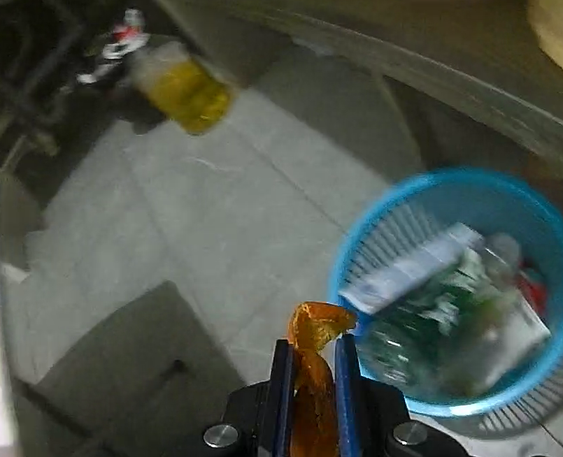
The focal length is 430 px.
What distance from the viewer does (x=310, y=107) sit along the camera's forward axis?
940 mm

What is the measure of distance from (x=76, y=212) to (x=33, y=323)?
1.301 ft

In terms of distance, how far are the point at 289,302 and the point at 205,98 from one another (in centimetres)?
61.6

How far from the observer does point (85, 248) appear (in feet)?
3.92

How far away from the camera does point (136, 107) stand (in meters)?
1.20

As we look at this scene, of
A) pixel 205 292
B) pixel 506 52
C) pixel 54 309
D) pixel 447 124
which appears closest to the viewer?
pixel 506 52

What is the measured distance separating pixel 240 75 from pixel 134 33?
30.4 cm

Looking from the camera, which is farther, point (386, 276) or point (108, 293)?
point (108, 293)

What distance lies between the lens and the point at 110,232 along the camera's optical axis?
1153mm

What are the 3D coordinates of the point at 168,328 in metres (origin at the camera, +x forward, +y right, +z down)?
(0.850, -0.236, 0.203)

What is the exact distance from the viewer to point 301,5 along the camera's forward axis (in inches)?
18.13

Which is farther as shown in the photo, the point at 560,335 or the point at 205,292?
the point at 205,292

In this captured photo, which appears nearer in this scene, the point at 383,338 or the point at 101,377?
the point at 383,338

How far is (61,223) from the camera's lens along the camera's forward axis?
1373mm

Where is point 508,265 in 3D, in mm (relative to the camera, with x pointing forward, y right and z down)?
(404, 237, 37)

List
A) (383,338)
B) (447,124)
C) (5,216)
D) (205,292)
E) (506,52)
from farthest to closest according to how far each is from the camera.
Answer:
(205,292) > (447,124) > (5,216) > (383,338) > (506,52)

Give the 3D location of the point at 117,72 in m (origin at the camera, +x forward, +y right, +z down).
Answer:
(1.091, -0.463, -0.440)

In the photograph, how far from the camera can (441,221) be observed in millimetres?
481

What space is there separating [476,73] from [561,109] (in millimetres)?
73

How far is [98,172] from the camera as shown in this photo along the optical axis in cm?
137.7

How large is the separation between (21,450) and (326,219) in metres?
0.64

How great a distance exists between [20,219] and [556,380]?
0.76 m

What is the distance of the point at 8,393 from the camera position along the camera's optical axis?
22.8cm
